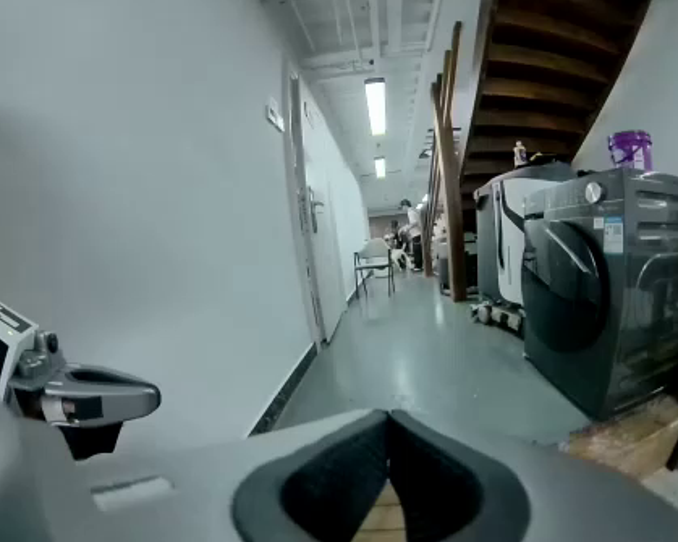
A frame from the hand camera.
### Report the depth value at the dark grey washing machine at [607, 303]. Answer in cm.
45.3 cm

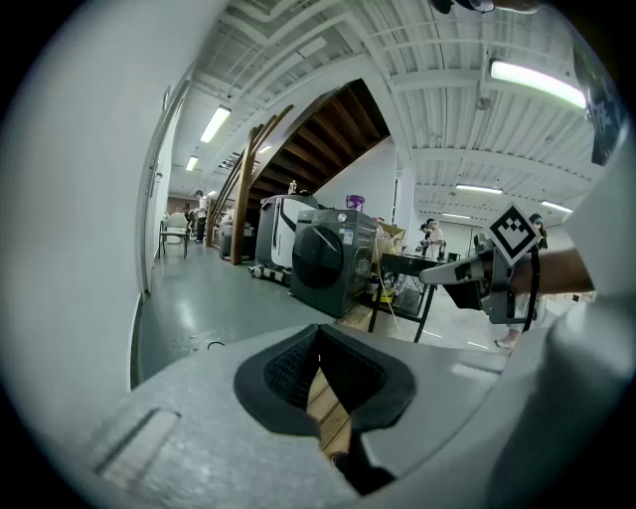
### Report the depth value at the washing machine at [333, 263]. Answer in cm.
110.3 cm

